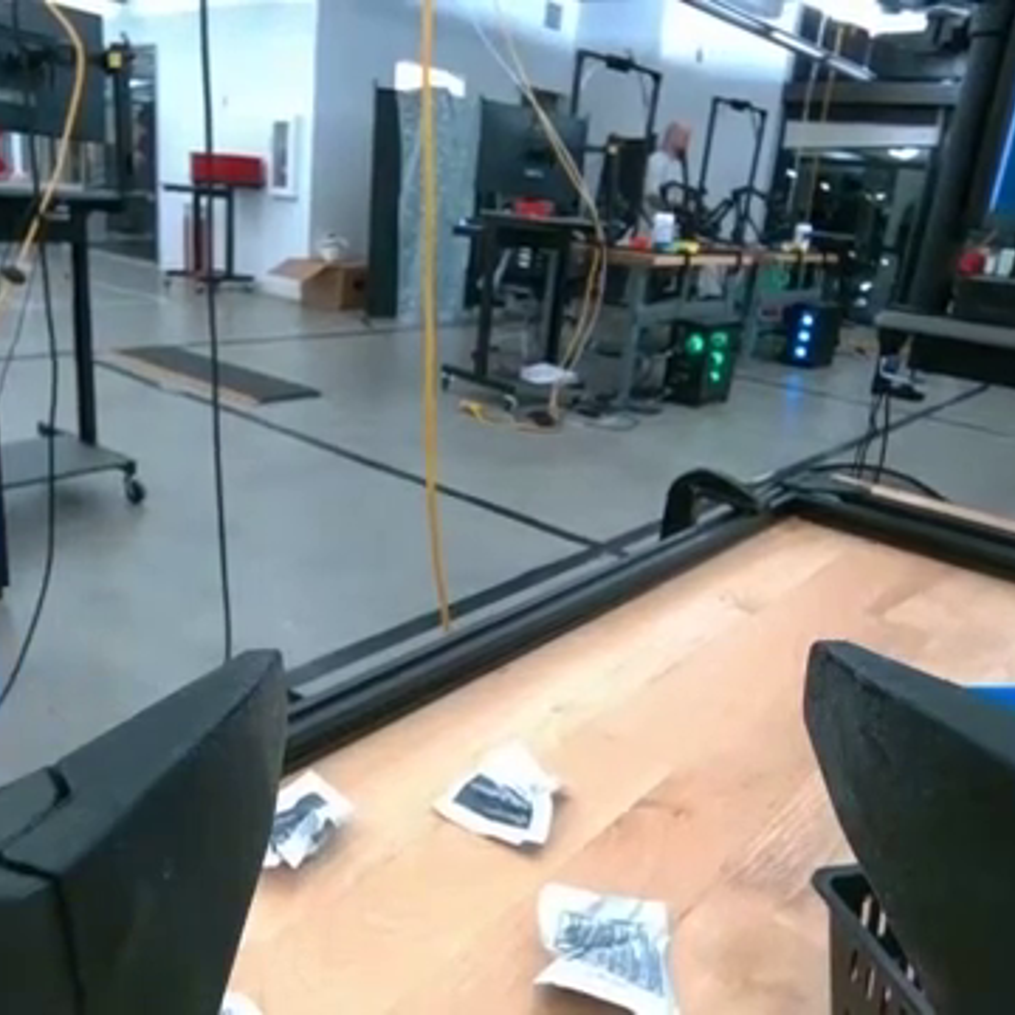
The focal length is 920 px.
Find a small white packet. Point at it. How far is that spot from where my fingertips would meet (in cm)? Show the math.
Where the fingertips would meet: at (540, 676), depth ≈ 11.0 cm
Small white packet: at (601, 931), depth ≈ 31.0 cm
Ahead = object depth − fingertip depth = 31.0 − 11.0 = 20.0 cm
Right of the fingertips ≈ 4.0 cm
Down from the fingertips ≈ 12.2 cm
Distance = √(ahead² + right² + down²) = √(20.0² + 4.0² + 12.2²) = 23.8 cm
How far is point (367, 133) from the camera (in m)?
4.778
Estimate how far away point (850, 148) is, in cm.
445.9
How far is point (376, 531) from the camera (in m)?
2.412
